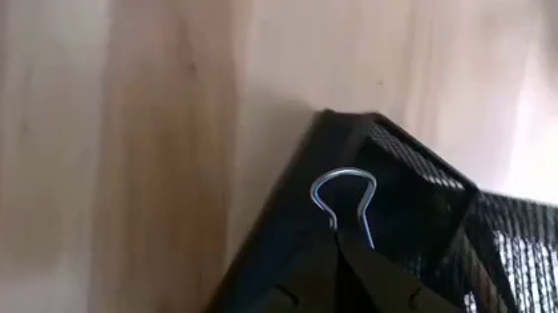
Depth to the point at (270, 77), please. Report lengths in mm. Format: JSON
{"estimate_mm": 149}
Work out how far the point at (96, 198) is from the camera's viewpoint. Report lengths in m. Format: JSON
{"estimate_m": 0.133}
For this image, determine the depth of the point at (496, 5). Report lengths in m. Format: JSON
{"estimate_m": 0.180}
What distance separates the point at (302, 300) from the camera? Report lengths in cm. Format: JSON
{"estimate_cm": 6.8}
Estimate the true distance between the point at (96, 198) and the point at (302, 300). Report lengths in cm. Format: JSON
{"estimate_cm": 8.9}
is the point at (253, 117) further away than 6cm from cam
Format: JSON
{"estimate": true}
